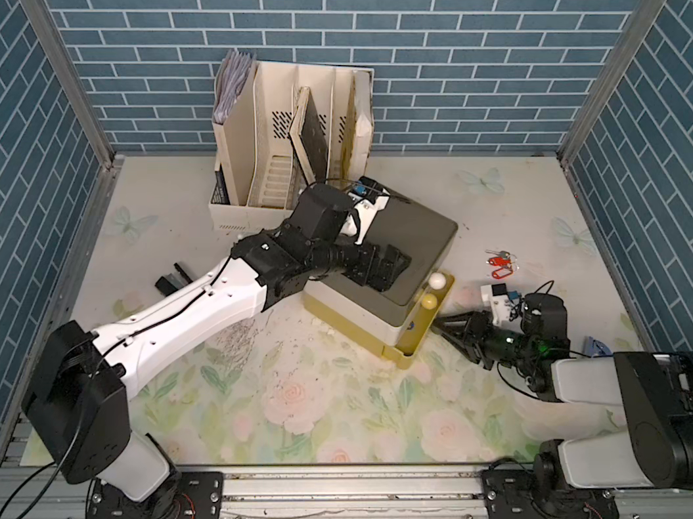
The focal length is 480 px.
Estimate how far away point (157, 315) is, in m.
0.480
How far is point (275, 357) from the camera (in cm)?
90.0
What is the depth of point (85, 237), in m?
1.117
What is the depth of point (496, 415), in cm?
83.9
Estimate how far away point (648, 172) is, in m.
0.981
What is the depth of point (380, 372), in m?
0.885
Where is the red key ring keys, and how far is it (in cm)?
(502, 259), 104.9 cm
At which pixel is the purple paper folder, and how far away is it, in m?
(234, 70), 0.965 m
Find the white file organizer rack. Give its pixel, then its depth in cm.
(290, 128), 99.3 cm
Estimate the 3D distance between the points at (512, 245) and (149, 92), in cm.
89.4
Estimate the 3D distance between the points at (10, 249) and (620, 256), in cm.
125.5
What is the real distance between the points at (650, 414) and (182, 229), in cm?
89.8
